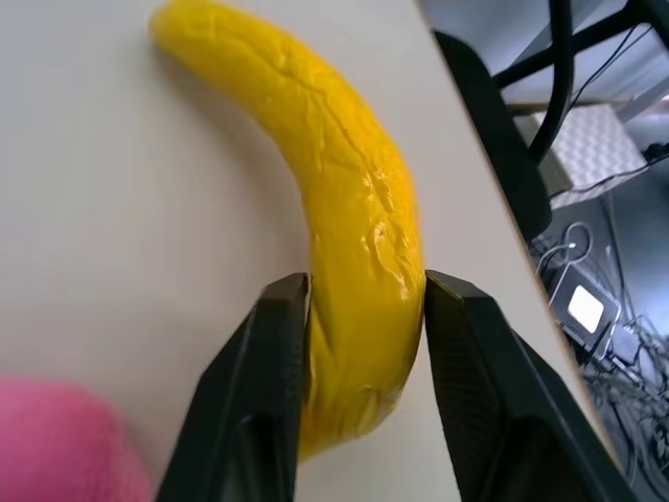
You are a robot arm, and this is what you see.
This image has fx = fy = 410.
1. In this picture, how far from the camera is pixel [340, 187]? I need it in millimetres. Just the number.
92
2. In this picture, how far from the camera is the banana at [344, 226]? I need it in millimetres. Just the number.
89
3. In this picture, how far from the camera is pixel [182, 108]? I need it in millimetres. Just the number.
146
4. In this picture, how far from the camera is pixel [245, 45]? I need it in millimetres. Just the number.
116
5. In this picture, how far from the camera is pixel [369, 347]? I need it in millimetres. Just the number.
82
6. In this picture, how far from the camera is pixel [201, 388]? I need it in millimetres. Just the number.
64
7. Please report the distance between the lens and pixel [399, 295]. I need it in millimetres. Just the number.
83
